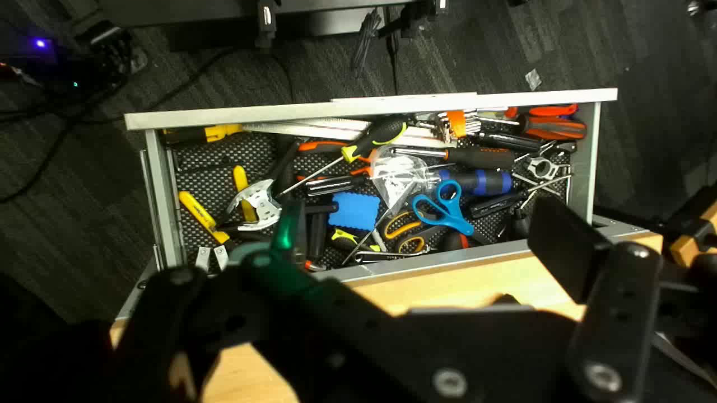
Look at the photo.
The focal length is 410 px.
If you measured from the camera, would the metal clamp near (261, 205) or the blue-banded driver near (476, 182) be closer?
The metal clamp is in front.
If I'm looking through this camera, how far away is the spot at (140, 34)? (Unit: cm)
About 121.3 centimeters.
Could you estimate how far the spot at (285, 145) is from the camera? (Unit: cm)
56.3 centimeters, roughly.
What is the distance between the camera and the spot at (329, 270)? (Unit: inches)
I'd say 24.7 inches.
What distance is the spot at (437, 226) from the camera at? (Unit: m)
Somewhere near 0.693 meters.
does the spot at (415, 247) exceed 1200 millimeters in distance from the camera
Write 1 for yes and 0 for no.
0
